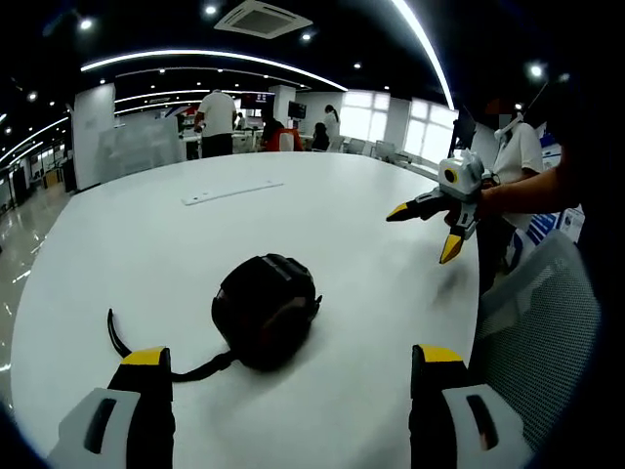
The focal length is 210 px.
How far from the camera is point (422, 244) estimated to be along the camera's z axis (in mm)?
389

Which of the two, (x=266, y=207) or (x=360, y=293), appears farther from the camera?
(x=266, y=207)

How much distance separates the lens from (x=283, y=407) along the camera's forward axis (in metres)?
0.129

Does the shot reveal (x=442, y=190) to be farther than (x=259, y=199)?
No

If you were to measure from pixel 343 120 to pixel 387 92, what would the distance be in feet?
6.262

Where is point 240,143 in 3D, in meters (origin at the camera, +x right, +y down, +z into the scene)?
(-1.252, -2.125, 3.695)

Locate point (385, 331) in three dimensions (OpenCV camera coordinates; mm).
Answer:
(92, 94, 204)

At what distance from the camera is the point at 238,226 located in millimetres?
357

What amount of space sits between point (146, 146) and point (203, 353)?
42.05 inches

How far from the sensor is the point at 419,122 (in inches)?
175.44

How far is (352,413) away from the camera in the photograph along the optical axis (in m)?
0.127

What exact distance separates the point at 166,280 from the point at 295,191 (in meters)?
0.405

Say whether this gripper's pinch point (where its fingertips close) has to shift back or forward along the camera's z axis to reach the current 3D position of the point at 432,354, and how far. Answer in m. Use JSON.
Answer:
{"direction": "back", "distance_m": 0.037}

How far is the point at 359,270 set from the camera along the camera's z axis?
0.293m

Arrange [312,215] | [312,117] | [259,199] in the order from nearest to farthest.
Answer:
[312,215] → [259,199] → [312,117]

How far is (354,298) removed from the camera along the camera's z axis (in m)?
0.244

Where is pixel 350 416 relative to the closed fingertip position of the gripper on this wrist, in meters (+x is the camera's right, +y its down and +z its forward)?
(0.036, 0.080, 0.009)

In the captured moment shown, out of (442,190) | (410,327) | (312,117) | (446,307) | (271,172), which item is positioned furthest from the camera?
(312,117)

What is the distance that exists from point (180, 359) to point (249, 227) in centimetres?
25.3

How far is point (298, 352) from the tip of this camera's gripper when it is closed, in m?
0.073

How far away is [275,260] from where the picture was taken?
0.155 metres

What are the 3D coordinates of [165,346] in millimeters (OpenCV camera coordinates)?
(-133, 96, 152)

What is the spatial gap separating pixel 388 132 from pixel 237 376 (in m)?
6.829

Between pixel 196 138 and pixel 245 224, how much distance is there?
376.4 centimetres

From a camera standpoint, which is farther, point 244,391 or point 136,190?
point 136,190

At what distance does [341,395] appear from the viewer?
142mm

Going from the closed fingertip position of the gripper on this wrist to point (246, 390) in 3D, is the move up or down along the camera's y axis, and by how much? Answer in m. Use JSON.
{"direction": "down", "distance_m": 0.060}
